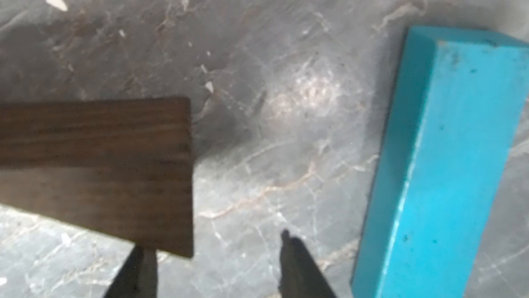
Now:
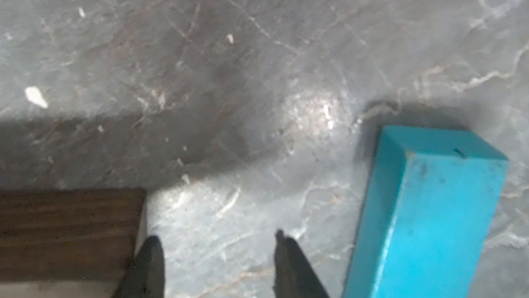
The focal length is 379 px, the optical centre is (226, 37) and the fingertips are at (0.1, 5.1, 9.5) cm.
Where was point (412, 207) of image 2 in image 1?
[443, 100]
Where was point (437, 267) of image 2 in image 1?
[467, 164]
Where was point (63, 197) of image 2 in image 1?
[107, 104]
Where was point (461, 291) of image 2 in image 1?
[489, 191]
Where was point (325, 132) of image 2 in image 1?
[351, 35]
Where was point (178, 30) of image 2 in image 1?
out of view
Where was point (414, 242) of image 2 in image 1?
[444, 138]
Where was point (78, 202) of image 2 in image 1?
[124, 107]
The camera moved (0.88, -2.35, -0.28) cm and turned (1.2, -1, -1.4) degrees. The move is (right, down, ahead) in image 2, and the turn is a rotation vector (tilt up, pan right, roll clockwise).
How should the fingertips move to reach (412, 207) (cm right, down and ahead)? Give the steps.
Match in image 1: (443, 100)
Lens distortion: small, but non-square pixels can throw off triangulation
Depth by eye ~ 10.2 cm
Right of the camera ~ 5.0 cm
Down from the camera ~ 4.3 cm
From the fingertips = (right, down, depth) - fingertips = (5.0, 4.3, 10.2) - (0.1, 5.1, 9.5) = (4.9, -0.8, 0.7) cm
Between the fingers? maybe
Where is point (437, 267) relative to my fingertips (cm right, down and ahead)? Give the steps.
Match in image 1: (467, 164)
Lens distortion: small
Without the rotation = (467, 164) rotated by (-1.2, 1, 1.4) degrees = (475, 180)
Disparity in y = 180 - 267 = -87 px
Pixels from centre = 180 - 37 = 143 px
Depth = (focal length * move down - pixels from centre * move ahead) / disparity = (379 * (-2.35) - 143 * (-0.28)) / (-87) = (-890.65 - (-40.04)) / (-87) = -850.61 / (-87) = 9.8 cm
Right of the camera ~ 5.5 cm
Down from the camera ~ 5.5 cm
From the fingertips = (right, down, depth) - fingertips = (5.5, 5.5, 9.8) - (0.1, 5.1, 9.5) = (5.4, 0.4, 0.3) cm
Between the fingers? no
